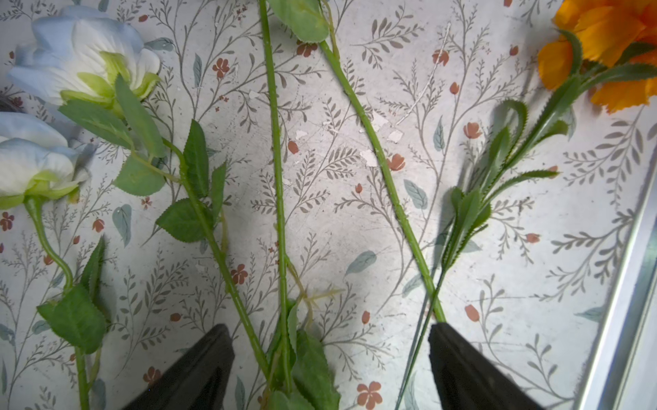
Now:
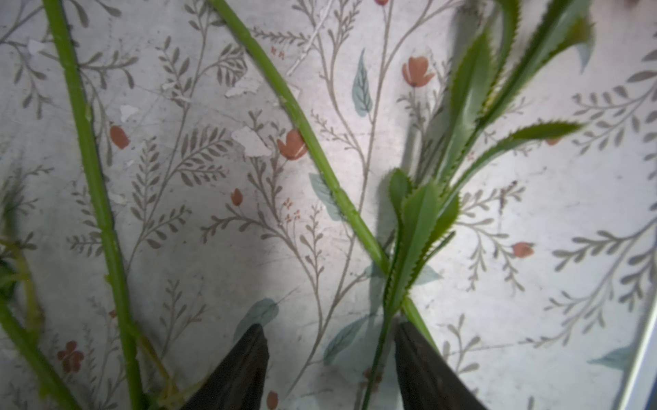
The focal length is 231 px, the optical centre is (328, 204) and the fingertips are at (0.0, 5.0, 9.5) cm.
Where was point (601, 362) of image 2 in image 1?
[583, 315]
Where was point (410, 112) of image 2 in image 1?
[466, 151]
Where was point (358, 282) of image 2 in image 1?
[428, 247]
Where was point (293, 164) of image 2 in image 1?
[395, 173]
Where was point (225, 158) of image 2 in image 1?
[354, 165]
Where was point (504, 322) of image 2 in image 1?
[520, 282]
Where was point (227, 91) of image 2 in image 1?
[360, 129]
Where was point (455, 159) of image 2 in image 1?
[490, 182]
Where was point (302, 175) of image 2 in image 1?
[399, 179]
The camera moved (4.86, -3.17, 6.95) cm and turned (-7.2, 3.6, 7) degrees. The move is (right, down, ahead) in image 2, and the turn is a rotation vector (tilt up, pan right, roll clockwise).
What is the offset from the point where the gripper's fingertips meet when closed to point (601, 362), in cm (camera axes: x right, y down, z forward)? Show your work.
Same point in image 1: (583, 315)
Lens distortion: small
Corrected for the turn = (583, 315) rotated by (7.2, -3.6, -7) degrees = (552, 248)
Parallax in y = 248 - 362 = -114 px
Pixels from centre = 248 - 204 = 44 px
Depth = (focal length * move down - pixels from centre * move ahead) / parallax = (231 * (-3.17) - 44 * 6.95) / (-114) = (-732.27 - 305.8) / (-114) = -1038.07 / (-114) = 9.1 cm
Right of the camera: about 10.8 cm
Down from the camera: about 5.9 cm
From the fingertips = (right, down, depth) - fingertips = (10.8, 5.9, 9.1) - (0.0, 5.0, 9.5) = (10.8, 0.9, -0.4) cm
Is that point where the fingertips would close? no
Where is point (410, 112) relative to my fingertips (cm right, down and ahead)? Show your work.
Same point in image 1: (466, 151)
Lens distortion: small
Corrected for the turn = (466, 151) rotated by (7.2, -3.6, -7) degrees = (443, 106)
Parallax in x = 443 - 410 = 33 px
Pixels from centre = 443 - 328 = 115 px
Depth = (focal length * move right - pixels from centre * move ahead) / parallax = (231 * 4.86 - 115 * 6.95) / 33 = (1122.66 - 799.25) / 33 = 323.41 / 33 = 9.8 cm
Right of the camera: about 3.5 cm
Down from the camera: about -3.7 cm
From the fingertips = (right, down, depth) - fingertips = (3.5, -3.7, 9.8) - (0.0, 5.0, 9.5) = (3.5, -8.7, 0.3) cm
Is that point where the fingertips would close? no
